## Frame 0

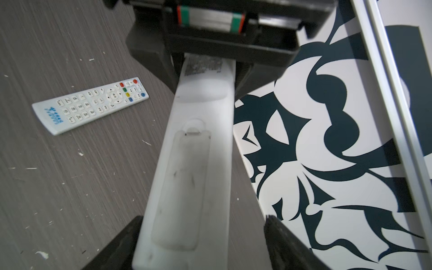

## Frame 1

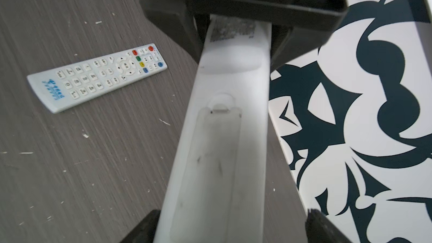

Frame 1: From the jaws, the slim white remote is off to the left as seen in the photo.
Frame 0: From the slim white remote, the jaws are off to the right as seen in the photo.
